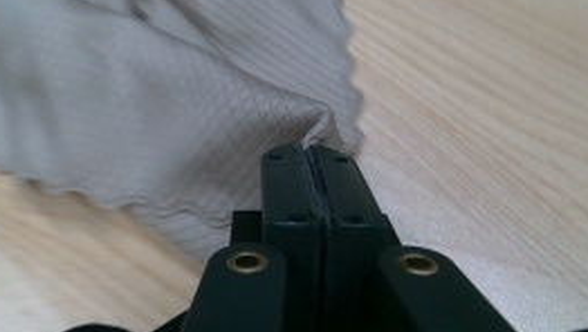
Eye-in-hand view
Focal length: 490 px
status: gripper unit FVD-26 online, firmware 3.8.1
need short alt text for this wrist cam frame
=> Black gripper pinching a grey cloth
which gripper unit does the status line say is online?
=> FVD-26
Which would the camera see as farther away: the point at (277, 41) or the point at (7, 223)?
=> The point at (277, 41).
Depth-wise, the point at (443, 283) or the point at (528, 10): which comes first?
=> The point at (443, 283).
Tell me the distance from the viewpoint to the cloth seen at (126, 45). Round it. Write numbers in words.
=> Five inches.
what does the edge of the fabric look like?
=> Wavy, scalloped edge
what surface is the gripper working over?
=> It's a light wood-grain surface, like a table or desk top.
